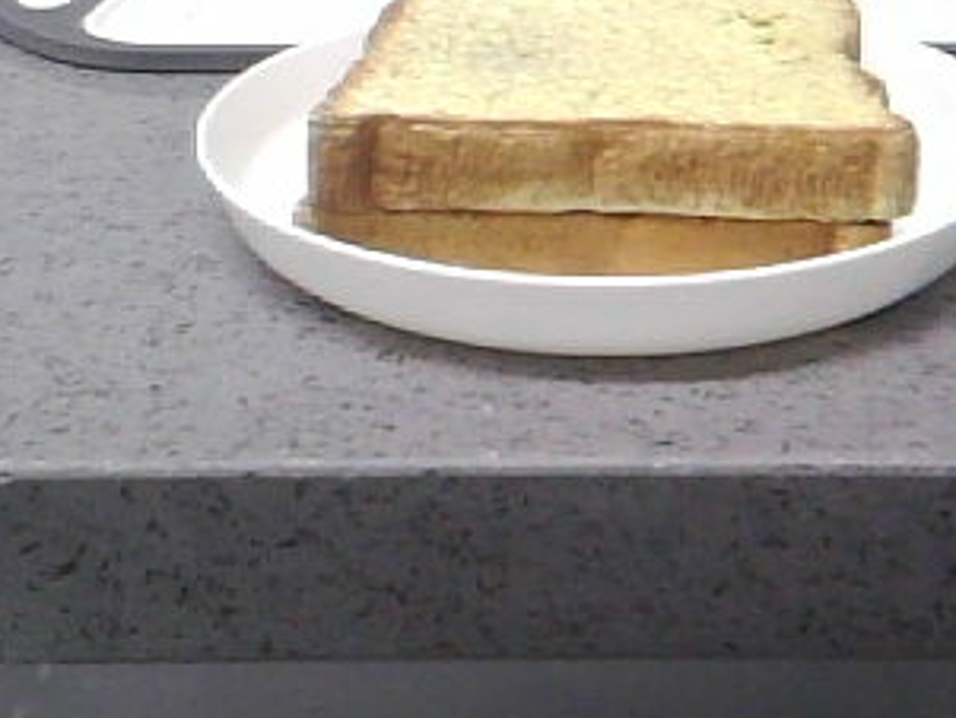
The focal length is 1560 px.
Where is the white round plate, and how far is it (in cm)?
(265, 125), 37.8 cm
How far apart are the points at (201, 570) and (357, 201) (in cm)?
7.5
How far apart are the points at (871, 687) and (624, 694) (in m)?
0.048
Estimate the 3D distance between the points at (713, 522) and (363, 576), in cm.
6.0
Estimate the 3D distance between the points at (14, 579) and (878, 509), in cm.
14.7
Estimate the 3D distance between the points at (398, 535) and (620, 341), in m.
0.052
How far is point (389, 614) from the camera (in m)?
0.270
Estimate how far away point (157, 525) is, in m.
0.262
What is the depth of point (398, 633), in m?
0.271
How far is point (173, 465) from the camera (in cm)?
26.0
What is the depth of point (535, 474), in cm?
26.1
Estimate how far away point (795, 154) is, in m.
0.289
